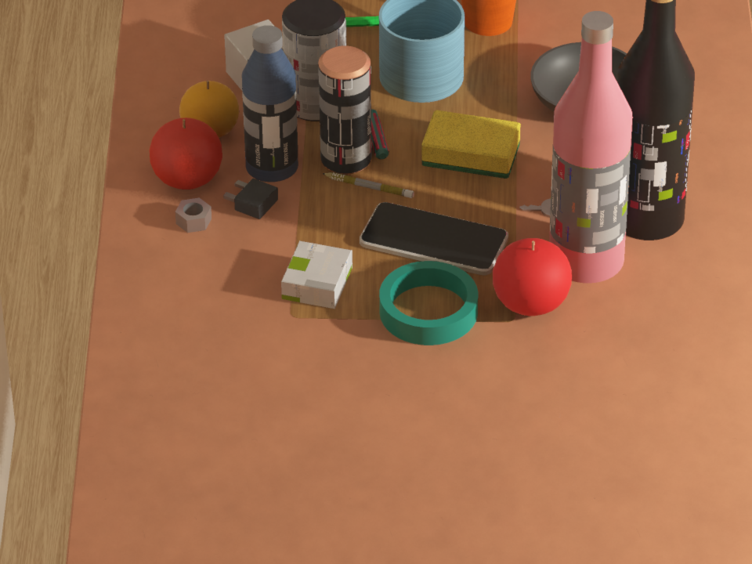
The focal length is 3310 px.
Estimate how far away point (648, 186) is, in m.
3.309
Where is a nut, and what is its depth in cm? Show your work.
Position in the image: (193, 215)
Opposite edges: (175, 215), (211, 215)
Size in the image = 211 - 175 = 36 px
True size ≈ 3.6 cm
Depth = focal length · true size / size in the image = 3310 · 3.6 / 36 = 331.0 cm
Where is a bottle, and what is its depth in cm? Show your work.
Position in the image: (591, 160)
Opposite edges: (553, 145), (630, 148)
Size in the image = √((630 - 553)² + (148 - 145)²) = 77 px
True size ≈ 7.4 cm
Depth = focal length · true size / size in the image = 3310 · 7.4 / 77 = 318.1 cm
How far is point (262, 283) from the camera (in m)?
3.313
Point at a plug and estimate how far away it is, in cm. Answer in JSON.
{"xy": [254, 197], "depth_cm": 338.2}
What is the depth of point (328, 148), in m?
3.416
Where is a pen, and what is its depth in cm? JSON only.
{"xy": [370, 184], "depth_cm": 341.4}
